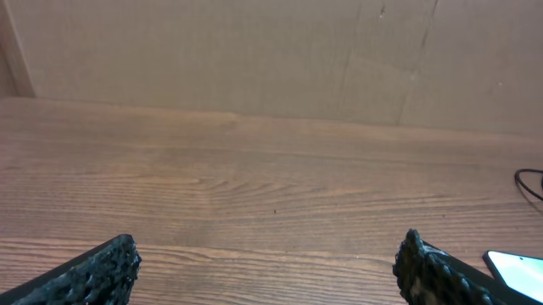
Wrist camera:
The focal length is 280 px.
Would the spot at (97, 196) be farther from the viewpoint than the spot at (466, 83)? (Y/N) N
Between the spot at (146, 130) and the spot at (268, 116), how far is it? The distance of the spot at (268, 116) from the spot at (146, 130) is about 25.3 cm.
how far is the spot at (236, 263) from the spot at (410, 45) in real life distance from the spot at (410, 45) to the spot at (236, 263) is roughly 53.5 cm
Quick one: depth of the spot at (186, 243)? The distance from the camera to the spot at (186, 243) is 30.0 cm.
